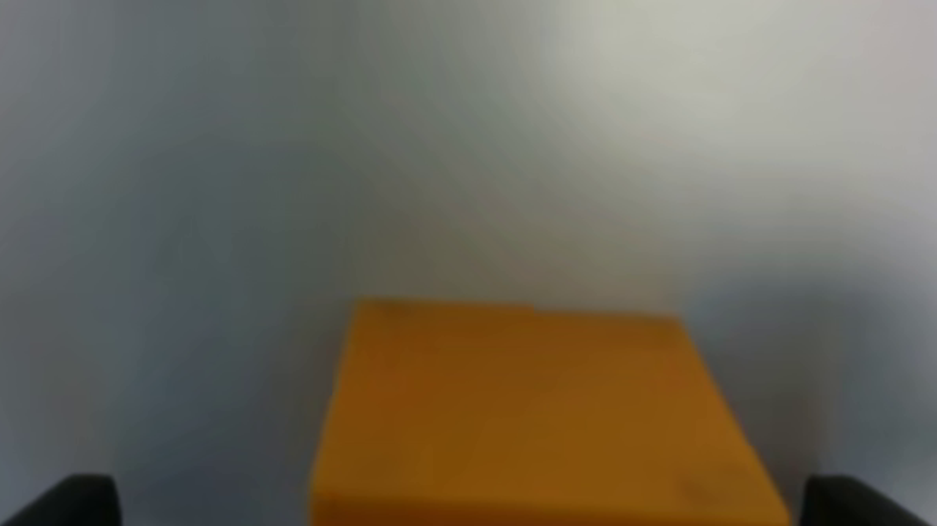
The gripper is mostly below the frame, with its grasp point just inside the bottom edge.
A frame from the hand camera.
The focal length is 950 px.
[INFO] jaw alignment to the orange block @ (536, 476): 0.006 metres to the right / 0.022 metres up
